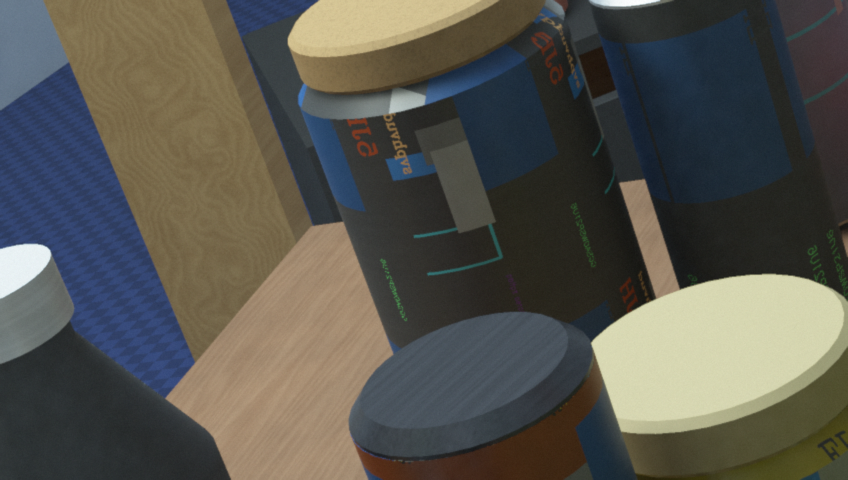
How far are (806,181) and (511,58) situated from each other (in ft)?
0.351

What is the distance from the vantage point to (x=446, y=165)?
0.619m

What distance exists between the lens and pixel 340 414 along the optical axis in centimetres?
76.0

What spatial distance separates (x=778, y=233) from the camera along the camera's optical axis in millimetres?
661

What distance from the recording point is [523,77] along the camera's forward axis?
2.029ft

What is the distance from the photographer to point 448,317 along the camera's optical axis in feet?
2.106

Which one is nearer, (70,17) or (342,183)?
(342,183)

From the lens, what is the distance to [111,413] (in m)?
0.457

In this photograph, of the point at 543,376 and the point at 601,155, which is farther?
the point at 601,155

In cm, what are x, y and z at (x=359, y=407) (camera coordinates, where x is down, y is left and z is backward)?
(3.4, 1.3, -45.3)

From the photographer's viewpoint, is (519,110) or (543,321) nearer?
(543,321)

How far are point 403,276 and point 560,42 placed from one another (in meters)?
0.082

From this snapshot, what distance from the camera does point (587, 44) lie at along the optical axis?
1.487 metres

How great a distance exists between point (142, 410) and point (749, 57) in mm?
252

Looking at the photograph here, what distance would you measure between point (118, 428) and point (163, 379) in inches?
99.53

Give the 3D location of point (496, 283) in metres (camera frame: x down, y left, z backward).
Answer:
(0.013, -0.021, -0.634)

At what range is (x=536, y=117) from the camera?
2.045 feet
